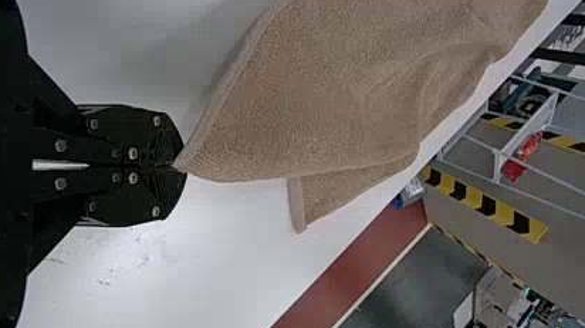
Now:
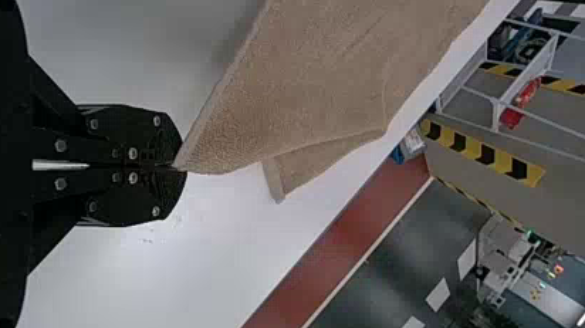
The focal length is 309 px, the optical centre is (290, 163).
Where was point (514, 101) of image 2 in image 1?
[516, 153]
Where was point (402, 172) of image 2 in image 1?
[400, 217]
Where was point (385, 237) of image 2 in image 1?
[380, 283]
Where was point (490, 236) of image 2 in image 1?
[488, 290]
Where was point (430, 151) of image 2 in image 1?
[430, 197]
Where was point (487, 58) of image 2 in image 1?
[488, 110]
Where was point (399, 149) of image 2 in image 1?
[399, 194]
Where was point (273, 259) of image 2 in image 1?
[258, 310]
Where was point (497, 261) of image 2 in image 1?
[495, 318]
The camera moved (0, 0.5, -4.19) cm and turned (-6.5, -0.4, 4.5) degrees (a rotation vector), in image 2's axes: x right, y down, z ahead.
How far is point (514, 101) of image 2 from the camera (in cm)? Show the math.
In image 1: (516, 153)
Lens distortion: small
Corrected for the turn = (516, 153) rotated by (6.5, 0.4, -4.5) degrees = (520, 99)
Disparity in x = 520 - 514 = 6 px, too small to triangulate
Estimated depth ≈ 177.3 cm
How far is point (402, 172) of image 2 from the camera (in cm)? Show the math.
In image 1: (400, 217)
Lens distortion: small
Corrected for the turn = (400, 217) rotated by (6.5, 0.4, -4.5) degrees = (404, 173)
Disparity in x = 404 - 402 = 2 px, too small to triangulate
Estimated depth ≈ 250.0 cm
